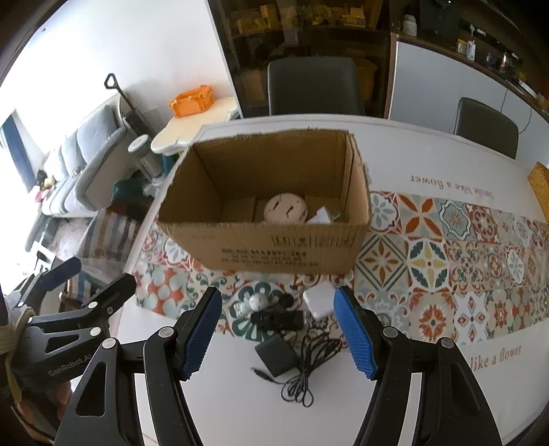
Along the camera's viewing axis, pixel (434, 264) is 280 millimetres out.
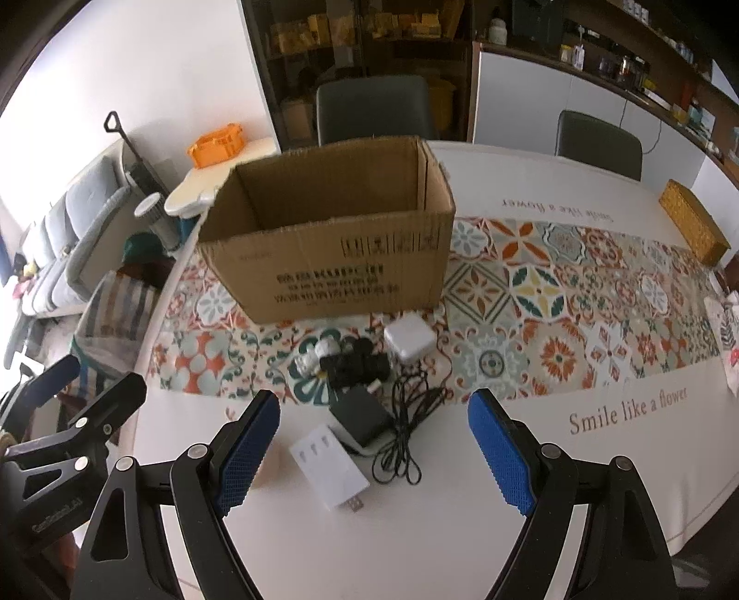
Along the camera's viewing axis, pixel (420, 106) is 718 millimetres out.
